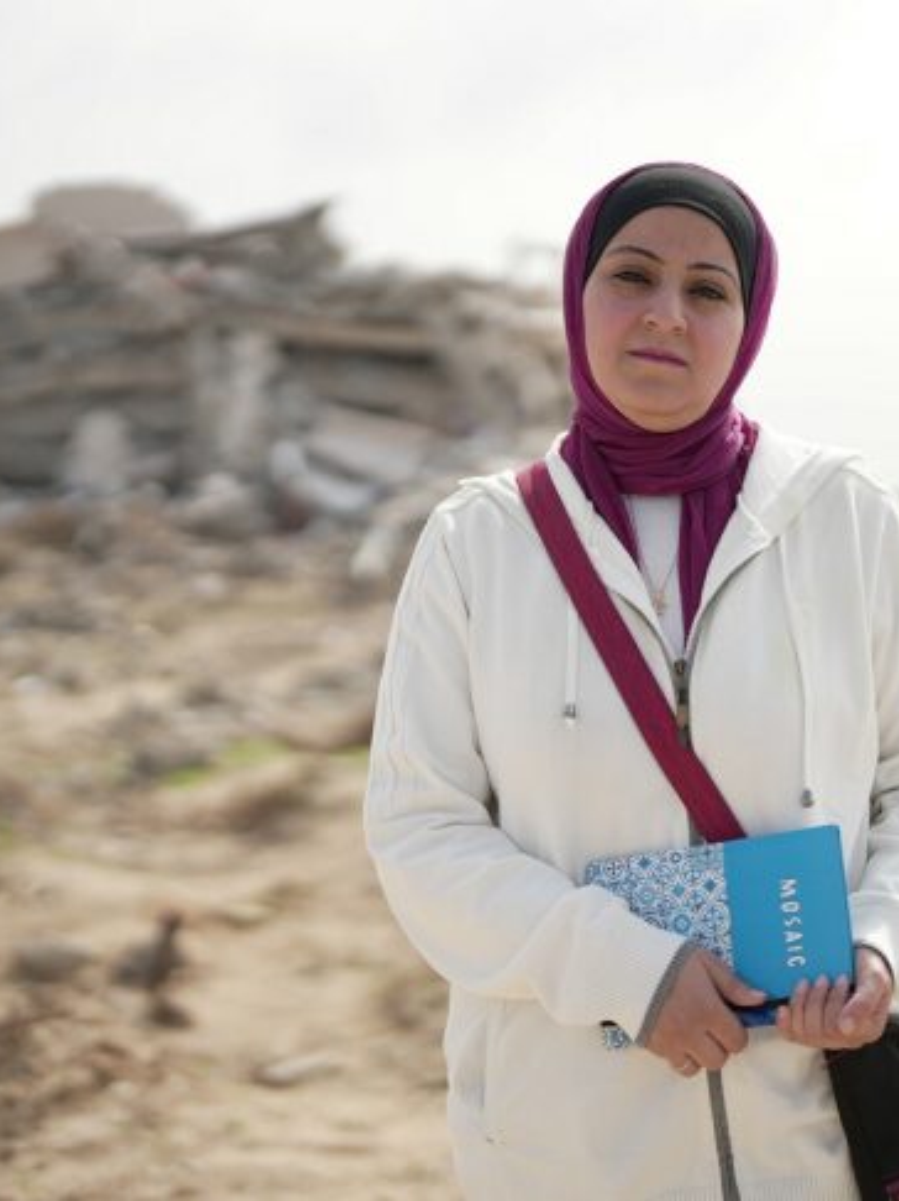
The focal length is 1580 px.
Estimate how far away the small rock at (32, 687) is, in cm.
882.0
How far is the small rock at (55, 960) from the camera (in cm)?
494.5
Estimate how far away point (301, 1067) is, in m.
4.45
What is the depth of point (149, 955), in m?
5.03
